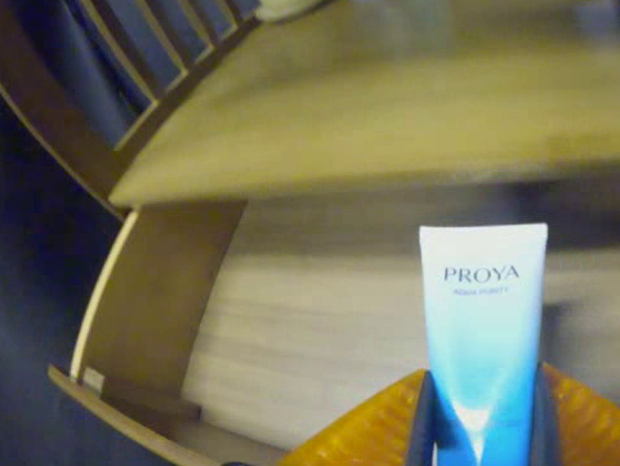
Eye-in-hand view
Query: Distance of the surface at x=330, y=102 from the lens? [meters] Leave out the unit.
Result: 0.250
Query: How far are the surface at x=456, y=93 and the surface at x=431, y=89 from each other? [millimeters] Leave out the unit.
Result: 17
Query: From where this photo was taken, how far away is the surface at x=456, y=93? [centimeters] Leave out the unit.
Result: 20.2
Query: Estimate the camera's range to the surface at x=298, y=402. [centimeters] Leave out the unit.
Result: 26.5
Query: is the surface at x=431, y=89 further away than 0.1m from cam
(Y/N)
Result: Y
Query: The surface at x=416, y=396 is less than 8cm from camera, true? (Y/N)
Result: N
